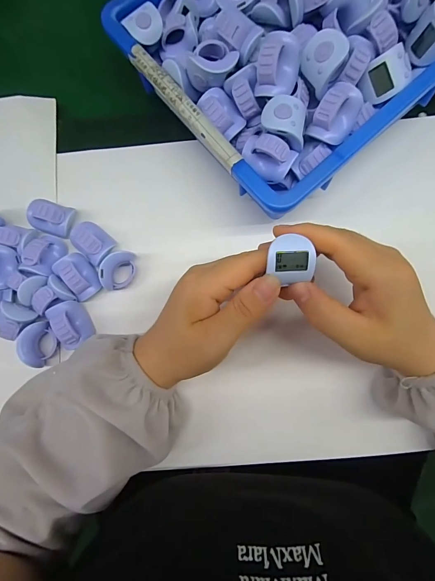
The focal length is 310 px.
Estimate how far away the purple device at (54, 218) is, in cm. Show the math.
Edge pixels: (26, 210), (73, 224)
Real size ≈ 4.5 cm
Size in pixels = √((73 - 26)² + (224 - 210)²) = 49 px
Depth = focal length · real size / size in pixels = 310 · 4.5 / 49 = 28.5 cm
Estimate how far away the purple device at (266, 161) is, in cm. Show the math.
Edge pixels: (248, 138), (287, 173)
Real size ≈ 4.1 cm
Size in pixels = √((287 - 248)² + (173 - 138)²) = 52 px
Depth = focal length · real size / size in pixels = 310 · 4.1 / 52 = 24.4 cm
